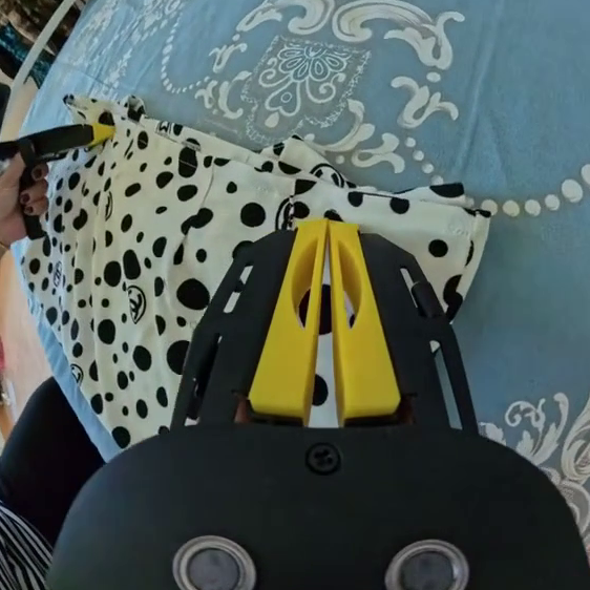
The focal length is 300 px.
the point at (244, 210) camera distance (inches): 8.3
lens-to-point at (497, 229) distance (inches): 6.0
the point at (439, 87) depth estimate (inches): 6.4
